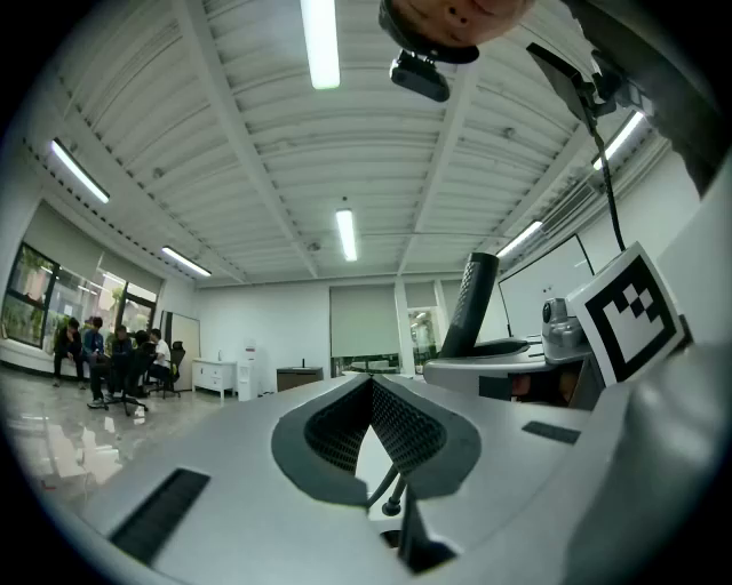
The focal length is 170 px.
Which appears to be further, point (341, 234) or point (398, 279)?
point (398, 279)

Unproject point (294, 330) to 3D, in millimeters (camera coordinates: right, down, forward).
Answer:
(-1625, 861, 3593)

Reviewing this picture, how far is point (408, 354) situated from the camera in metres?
3.54

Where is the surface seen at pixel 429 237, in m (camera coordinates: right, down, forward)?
(1.108, -0.995, 2.952)

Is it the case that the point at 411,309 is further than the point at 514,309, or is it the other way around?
the point at 411,309

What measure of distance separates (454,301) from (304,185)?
3.91m

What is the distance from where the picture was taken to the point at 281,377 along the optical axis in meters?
2.77

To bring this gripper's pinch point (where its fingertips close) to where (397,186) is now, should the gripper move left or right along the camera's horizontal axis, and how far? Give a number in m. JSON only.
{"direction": "right", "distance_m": 0.355}

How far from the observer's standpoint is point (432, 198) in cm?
193.0

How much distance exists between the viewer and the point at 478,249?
129.68 inches

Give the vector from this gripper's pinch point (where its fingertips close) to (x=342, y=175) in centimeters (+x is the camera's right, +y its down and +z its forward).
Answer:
(-30.0, -138.2, 162.6)

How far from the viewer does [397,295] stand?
396.1 cm

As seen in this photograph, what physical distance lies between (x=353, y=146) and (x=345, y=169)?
28.5cm

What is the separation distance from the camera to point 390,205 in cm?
223.5

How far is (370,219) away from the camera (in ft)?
8.19

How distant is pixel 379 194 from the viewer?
205.1 centimetres

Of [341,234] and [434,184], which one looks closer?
[434,184]

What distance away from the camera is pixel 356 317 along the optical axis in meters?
3.85

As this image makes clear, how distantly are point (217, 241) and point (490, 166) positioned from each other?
4.27 meters

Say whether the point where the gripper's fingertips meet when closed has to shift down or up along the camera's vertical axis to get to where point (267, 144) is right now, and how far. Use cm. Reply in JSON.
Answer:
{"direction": "up", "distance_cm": 150.0}

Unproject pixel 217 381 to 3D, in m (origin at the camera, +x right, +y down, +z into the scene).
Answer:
(-3.081, 1.835, 2.640)

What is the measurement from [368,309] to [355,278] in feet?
2.63

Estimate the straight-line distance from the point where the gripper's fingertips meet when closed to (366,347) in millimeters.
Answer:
3738

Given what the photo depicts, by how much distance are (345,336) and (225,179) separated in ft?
11.19

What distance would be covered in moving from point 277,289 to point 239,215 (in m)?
2.12
